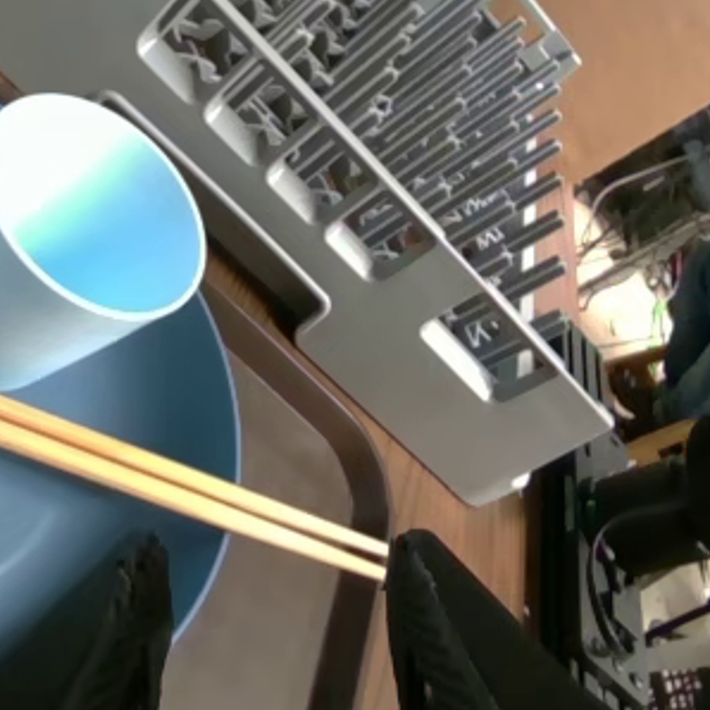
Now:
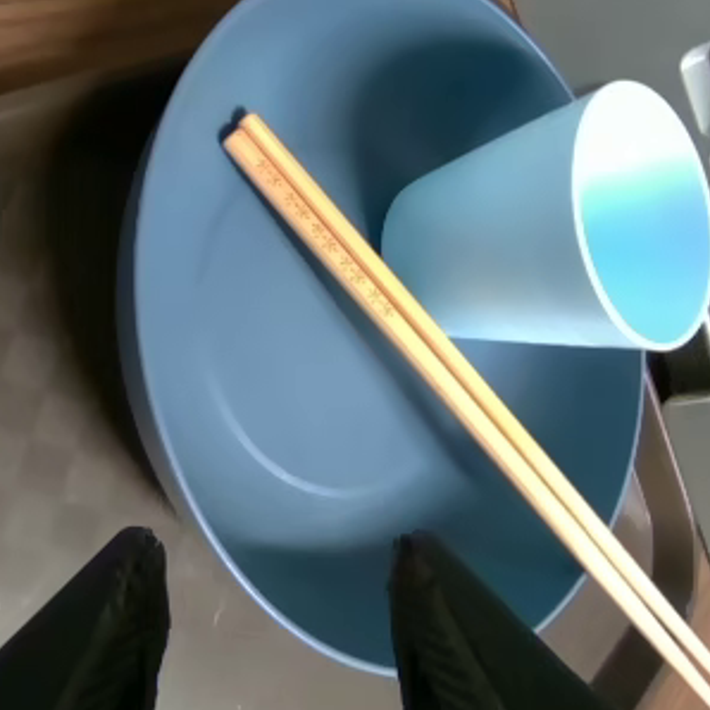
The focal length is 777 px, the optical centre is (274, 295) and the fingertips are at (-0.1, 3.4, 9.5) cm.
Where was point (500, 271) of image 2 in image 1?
out of view
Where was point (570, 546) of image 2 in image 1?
[201, 516]
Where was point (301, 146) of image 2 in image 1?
out of view
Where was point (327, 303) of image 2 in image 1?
out of view
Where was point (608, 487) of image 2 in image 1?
[227, 446]
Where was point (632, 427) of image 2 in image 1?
[225, 383]
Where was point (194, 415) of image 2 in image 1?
out of view
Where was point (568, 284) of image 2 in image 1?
[44, 302]
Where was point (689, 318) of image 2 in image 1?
[192, 275]
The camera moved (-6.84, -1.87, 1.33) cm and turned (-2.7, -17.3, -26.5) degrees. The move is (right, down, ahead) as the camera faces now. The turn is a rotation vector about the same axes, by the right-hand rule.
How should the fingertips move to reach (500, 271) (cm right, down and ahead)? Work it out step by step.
Same point in image 1: out of view, so can't triangulate
Estimated depth ≈ 22.0 cm
Right of the camera = (x - centre x) * depth / focal length = (500 - 274) * 22.0 / 777 = 6.4 cm
Down from the camera = (y - centre y) * depth / focal length = (271 - 295) * 22.0 / 777 = -0.7 cm
Offset = (right, down, depth) - fingertips = (6.4, -0.7, 22.0) - (-0.1, 3.4, 9.5) = (6.5, -4.1, 12.5) cm
Is that point where the fingertips would close? no
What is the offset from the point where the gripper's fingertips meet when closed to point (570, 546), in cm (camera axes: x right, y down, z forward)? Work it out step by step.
Same point in image 1: (201, 516)
Lens distortion: small
Without the rotation = (201, 516) rotated by (2.7, 17.3, 26.5) degrees = (346, 476)
Disparity in x = 346 - 570 = -224 px
Pixels from centre = 346 - 274 = 72 px
Depth = (focal length * move right - pixels from centre * move ahead) / disparity = (777 * (-6.84) - 72 * 1.33) / (-224) = (-5314.68 - 95.76) / (-224) = -5410.44 / (-224) = 24.2 cm
Right of the camera = (x - centre x) * depth / focal length = (570 - 274) * 24.2 / 777 = 9.2 cm
Down from the camera = (y - centre y) * depth / focal length = (546 - 295) * 24.2 / 777 = 7.8 cm
Offset = (right, down, depth) - fingertips = (9.2, 7.8, 24.2) - (-0.1, 3.4, 9.5) = (9.3, 4.4, 14.7) cm
Is that point where the fingertips would close? no
